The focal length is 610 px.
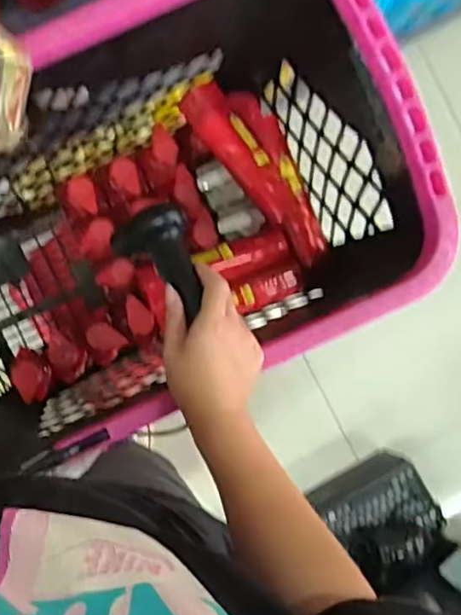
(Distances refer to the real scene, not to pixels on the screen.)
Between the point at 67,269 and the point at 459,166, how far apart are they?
1318 millimetres

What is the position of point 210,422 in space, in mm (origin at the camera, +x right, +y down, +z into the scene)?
(-20, 102, 530)

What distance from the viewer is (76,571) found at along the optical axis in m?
0.336

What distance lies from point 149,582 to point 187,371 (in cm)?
23.9

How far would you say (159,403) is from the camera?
0.560 m

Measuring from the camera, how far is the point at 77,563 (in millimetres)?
342

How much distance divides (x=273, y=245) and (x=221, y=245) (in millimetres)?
69

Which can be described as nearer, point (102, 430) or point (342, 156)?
point (102, 430)

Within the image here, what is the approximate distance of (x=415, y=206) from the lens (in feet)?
2.191

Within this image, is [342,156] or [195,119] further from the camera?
[195,119]

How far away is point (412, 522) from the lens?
1391 mm

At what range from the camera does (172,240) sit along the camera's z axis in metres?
0.604

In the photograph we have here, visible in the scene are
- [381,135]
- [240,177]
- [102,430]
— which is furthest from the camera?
[240,177]

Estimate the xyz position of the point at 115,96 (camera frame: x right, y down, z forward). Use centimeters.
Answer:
(-14.1, -24.4, 73.9)

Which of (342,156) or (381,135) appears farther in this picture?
(342,156)

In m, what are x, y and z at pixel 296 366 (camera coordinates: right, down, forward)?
(0.156, 0.159, 1.598)

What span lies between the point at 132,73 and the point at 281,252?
0.282 metres

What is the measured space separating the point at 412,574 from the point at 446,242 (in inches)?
37.29

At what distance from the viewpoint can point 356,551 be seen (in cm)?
135.9

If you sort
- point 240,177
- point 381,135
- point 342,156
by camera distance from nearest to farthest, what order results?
1. point 381,135
2. point 342,156
3. point 240,177

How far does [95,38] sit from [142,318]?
0.321 metres

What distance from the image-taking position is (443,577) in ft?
4.301

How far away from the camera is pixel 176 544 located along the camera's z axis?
42.2 cm
